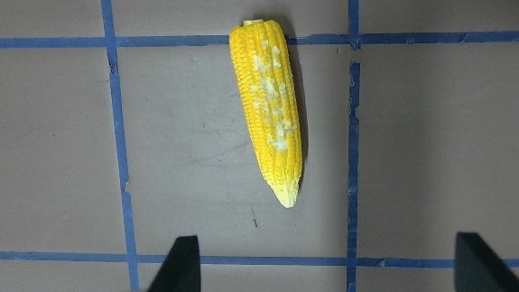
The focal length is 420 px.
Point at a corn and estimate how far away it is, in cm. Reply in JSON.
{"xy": [259, 55], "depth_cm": 36.0}
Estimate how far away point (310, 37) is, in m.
0.40
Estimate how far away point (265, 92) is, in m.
0.37
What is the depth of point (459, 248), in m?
0.14
